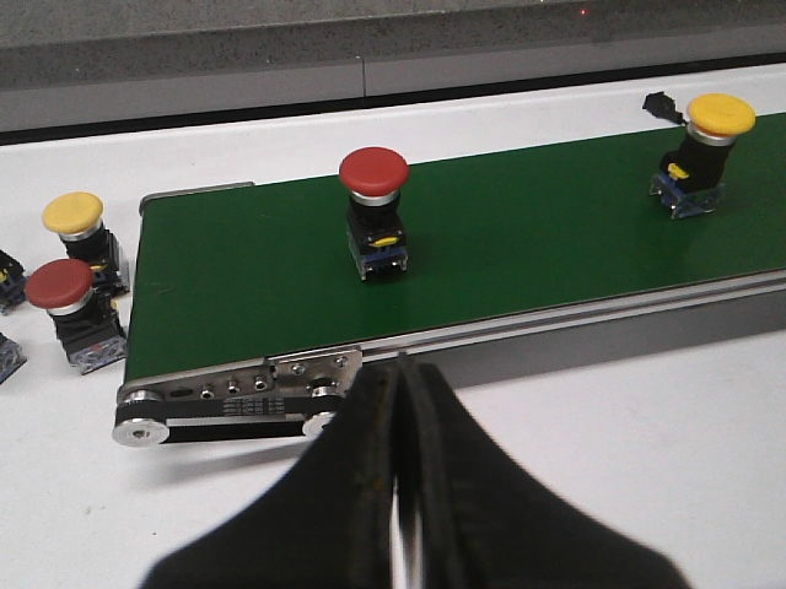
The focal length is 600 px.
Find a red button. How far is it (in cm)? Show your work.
Position in the image: (372, 171)
Edge pixels: (339, 171), (408, 171)
Size in pixels = 408 - 339 = 69 px
Physical size ≈ 3.7 cm
Distance from the camera = focal length × physical size / size in pixels = 600 × 3.7 / 69 = 32.2 cm
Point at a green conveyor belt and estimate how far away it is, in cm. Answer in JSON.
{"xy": [247, 275], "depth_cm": 37.5}
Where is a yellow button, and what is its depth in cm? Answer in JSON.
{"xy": [71, 214], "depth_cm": 40.5}
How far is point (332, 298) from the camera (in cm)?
36.2
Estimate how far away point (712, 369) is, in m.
0.41
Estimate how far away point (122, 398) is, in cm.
32.0
